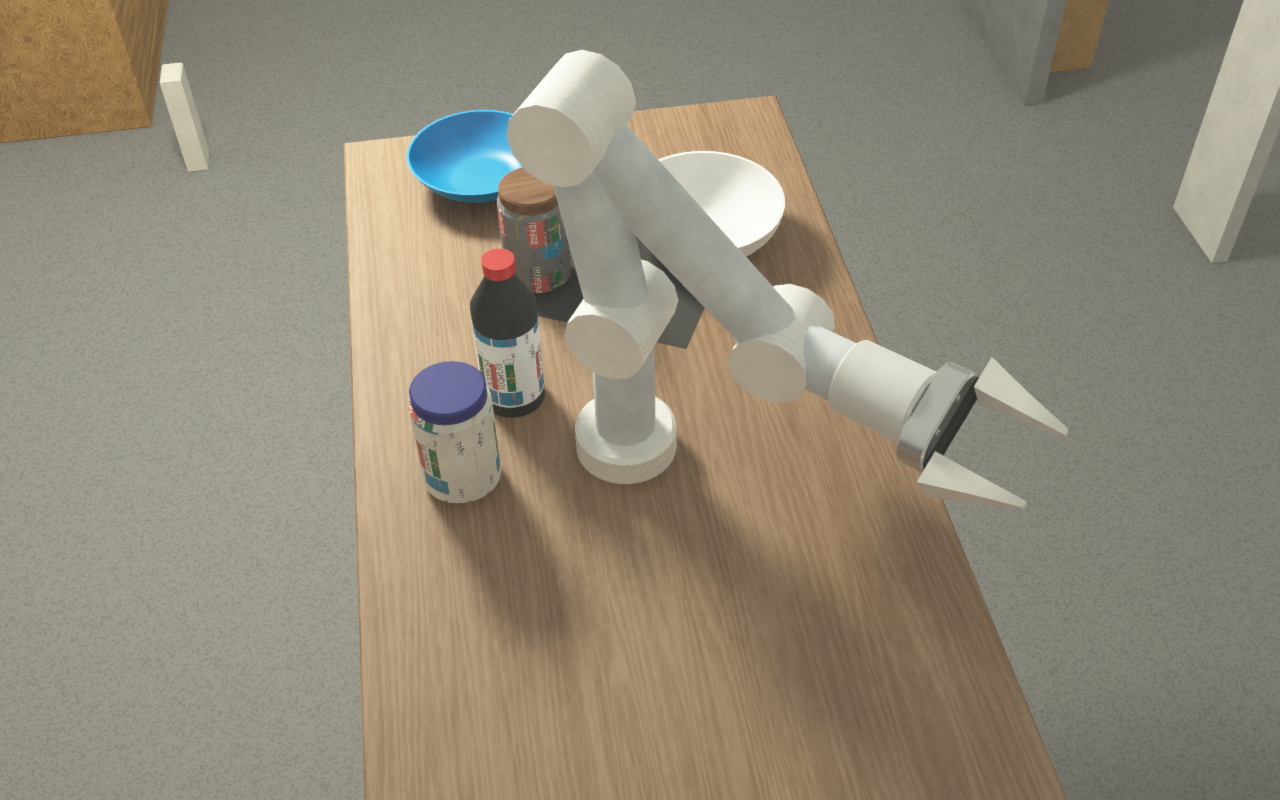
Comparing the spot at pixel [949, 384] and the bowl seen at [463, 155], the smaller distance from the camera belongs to the spot at pixel [949, 384].
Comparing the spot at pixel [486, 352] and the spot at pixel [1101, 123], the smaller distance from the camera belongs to the spot at pixel [486, 352].
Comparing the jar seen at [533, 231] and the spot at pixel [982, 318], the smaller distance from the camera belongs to the jar seen at [533, 231].
